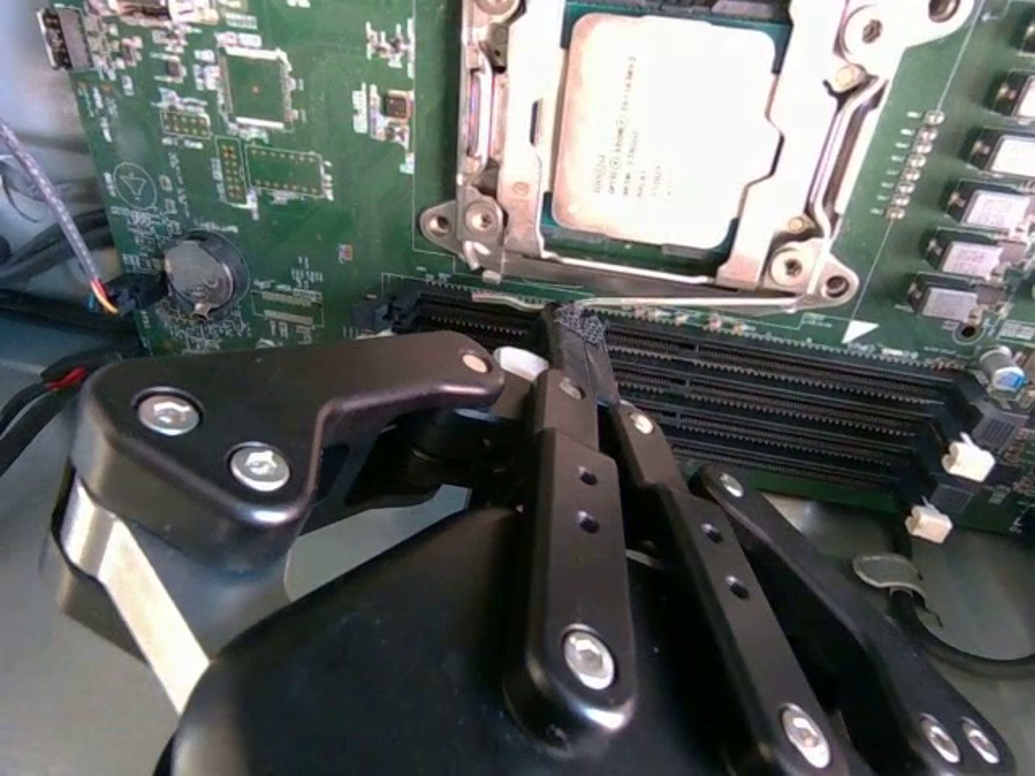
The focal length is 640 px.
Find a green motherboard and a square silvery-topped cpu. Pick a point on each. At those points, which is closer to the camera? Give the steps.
Green motherboard: pixel (291, 162), depth ≈ 15.7 cm
Square silvery-topped cpu: pixel (663, 130), depth ≈ 12.9 cm
Depths: 12.9 < 15.7
Closer to the camera: square silvery-topped cpu
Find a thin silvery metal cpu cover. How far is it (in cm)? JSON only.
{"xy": [809, 162], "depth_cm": 12.8}
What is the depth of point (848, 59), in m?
0.118
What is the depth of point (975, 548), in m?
0.172
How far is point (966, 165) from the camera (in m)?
0.128
